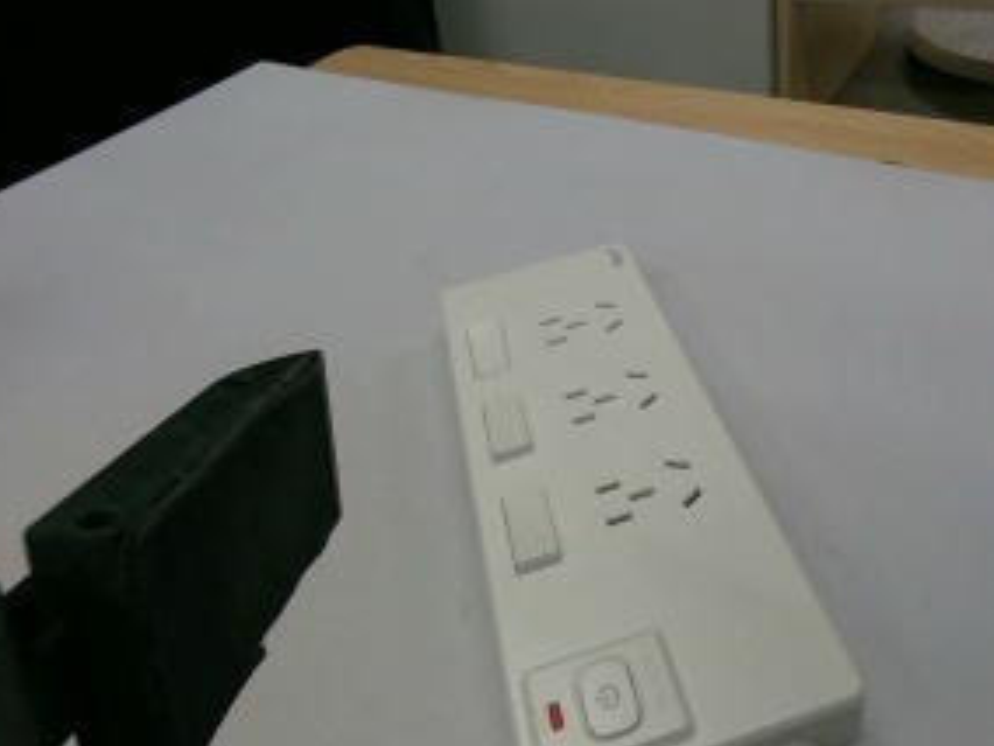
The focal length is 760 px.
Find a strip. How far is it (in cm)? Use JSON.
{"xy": [621, 502], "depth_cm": 23.4}
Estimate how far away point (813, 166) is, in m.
0.41
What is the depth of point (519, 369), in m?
0.29
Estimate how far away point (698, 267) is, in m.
0.36
